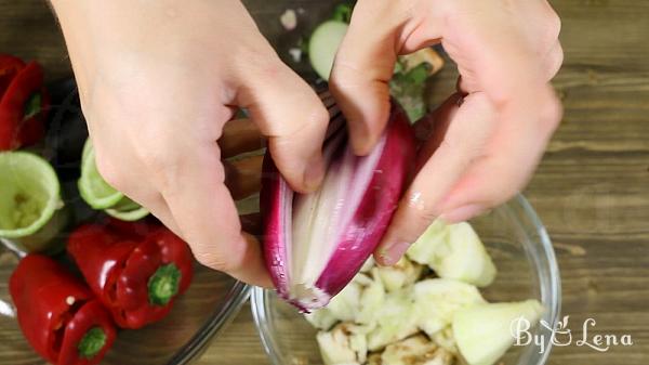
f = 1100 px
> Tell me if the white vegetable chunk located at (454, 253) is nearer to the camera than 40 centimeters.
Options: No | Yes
No
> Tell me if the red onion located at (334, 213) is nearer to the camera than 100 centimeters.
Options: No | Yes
Yes
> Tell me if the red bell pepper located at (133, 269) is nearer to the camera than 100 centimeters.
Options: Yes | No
Yes
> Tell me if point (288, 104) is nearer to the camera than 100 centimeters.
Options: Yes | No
Yes
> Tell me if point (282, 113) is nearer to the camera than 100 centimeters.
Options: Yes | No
Yes
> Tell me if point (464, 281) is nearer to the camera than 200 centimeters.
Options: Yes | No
Yes
